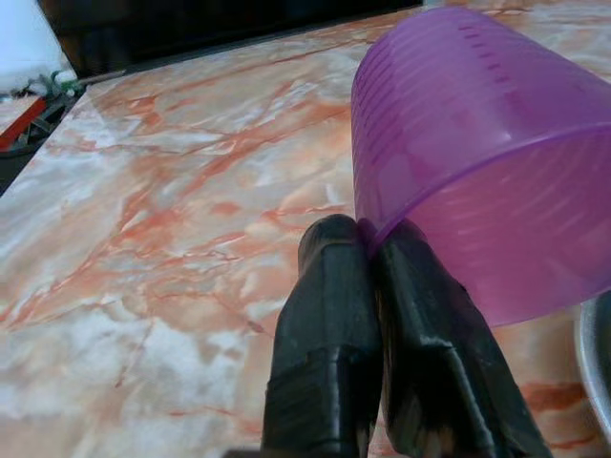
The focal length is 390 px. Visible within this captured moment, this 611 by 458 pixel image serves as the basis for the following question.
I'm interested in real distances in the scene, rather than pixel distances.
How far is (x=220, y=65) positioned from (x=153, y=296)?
0.532 m

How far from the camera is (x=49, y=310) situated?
0.265m

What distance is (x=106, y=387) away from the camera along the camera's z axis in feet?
0.691

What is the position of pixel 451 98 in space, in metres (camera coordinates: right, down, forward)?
(0.034, -0.030, 0.090)

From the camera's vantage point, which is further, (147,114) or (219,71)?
(219,71)

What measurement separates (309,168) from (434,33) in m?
0.234

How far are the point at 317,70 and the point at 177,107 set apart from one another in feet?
0.692

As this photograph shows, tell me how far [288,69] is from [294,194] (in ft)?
1.114

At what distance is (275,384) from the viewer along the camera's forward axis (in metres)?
0.065

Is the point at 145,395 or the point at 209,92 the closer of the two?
the point at 145,395

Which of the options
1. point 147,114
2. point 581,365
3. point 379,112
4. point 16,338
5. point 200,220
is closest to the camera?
point 379,112

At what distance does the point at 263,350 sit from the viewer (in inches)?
8.37

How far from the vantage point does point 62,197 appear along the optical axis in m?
0.391

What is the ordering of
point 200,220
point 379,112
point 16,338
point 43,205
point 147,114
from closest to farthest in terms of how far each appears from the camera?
point 379,112
point 16,338
point 200,220
point 43,205
point 147,114

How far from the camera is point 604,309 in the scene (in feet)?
0.507

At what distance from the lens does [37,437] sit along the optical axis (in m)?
0.195

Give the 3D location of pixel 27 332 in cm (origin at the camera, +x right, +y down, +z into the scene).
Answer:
(-19.0, 7.1, 25.3)

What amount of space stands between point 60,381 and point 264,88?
434 millimetres

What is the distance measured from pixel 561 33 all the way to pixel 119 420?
2.136ft

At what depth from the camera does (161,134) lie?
0.471 metres

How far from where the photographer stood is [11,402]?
0.213 m

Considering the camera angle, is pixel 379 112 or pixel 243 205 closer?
pixel 379 112

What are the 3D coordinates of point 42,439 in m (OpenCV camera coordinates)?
(-0.137, 0.110, 0.194)
